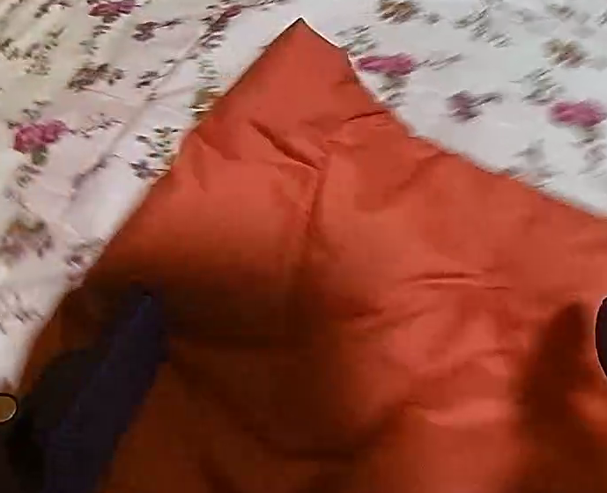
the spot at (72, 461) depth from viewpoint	7.7 centimeters.
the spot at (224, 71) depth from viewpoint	27.9 centimeters.
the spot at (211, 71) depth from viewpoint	27.9 centimeters.
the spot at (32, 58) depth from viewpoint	30.9 centimeters.
